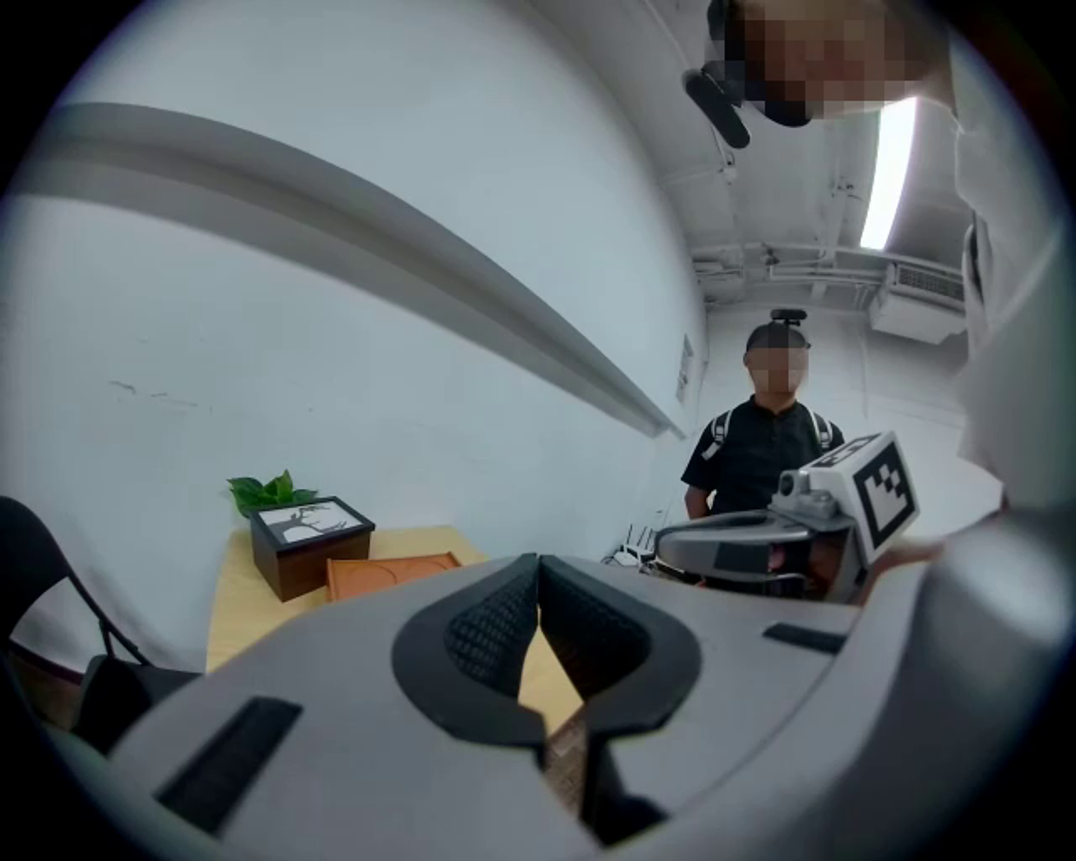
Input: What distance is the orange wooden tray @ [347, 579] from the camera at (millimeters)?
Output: 321
